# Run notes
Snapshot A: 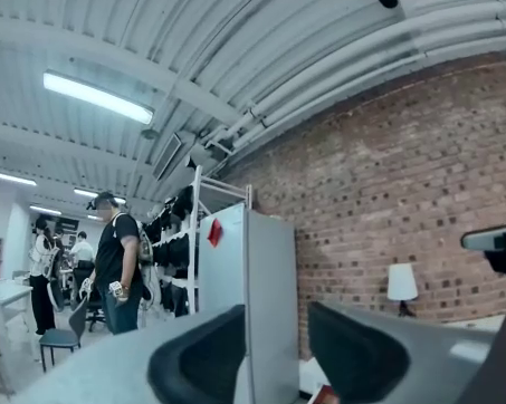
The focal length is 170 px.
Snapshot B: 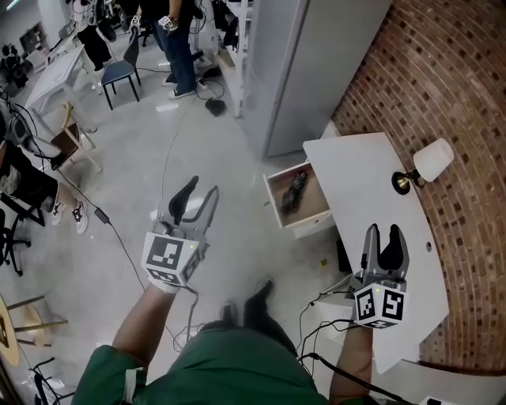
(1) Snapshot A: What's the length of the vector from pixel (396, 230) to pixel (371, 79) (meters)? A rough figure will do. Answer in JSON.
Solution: {"answer_m": 1.3}
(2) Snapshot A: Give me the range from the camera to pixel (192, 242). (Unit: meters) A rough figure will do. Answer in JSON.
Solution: {"answer_m": 1.2}
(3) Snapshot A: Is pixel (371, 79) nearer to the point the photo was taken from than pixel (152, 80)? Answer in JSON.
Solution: {"answer": true}
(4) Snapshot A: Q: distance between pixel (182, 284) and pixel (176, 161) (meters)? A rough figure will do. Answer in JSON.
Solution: {"answer_m": 1.8}
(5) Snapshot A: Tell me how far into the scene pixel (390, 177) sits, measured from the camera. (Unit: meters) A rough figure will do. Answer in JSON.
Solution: {"answer_m": 0.9}
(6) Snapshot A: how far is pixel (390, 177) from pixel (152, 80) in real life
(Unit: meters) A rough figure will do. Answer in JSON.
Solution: {"answer_m": 2.1}
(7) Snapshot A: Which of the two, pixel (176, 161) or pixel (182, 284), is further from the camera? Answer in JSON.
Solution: {"answer": "pixel (176, 161)"}
